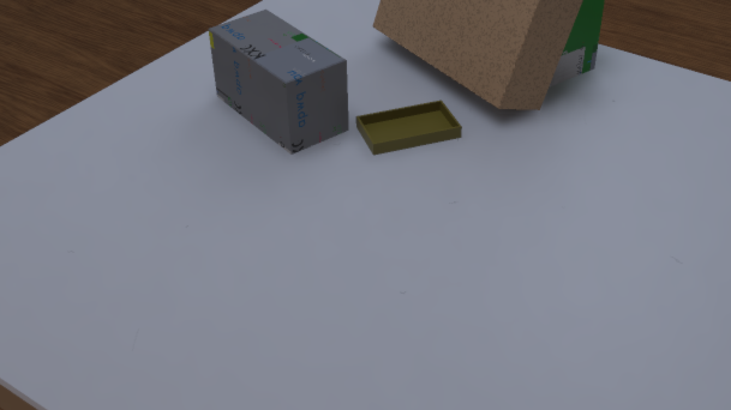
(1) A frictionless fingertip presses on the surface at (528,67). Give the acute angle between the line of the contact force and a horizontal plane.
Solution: 0°
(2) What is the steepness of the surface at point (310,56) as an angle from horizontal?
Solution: 0°
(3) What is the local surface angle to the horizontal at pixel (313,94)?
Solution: 90°
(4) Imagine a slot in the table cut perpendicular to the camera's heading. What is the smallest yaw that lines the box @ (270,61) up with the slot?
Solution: 52°
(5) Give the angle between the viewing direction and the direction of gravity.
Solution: 53°
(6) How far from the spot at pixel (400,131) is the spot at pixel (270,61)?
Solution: 10.9 centimetres
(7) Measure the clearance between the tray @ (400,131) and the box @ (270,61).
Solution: 0.7 centimetres
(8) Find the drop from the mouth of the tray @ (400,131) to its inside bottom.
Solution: 0.8 centimetres
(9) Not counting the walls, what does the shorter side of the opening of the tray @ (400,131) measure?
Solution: 3.7 centimetres
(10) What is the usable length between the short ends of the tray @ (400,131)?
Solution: 6.5 centimetres
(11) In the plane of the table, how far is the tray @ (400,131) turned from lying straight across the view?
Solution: 18°
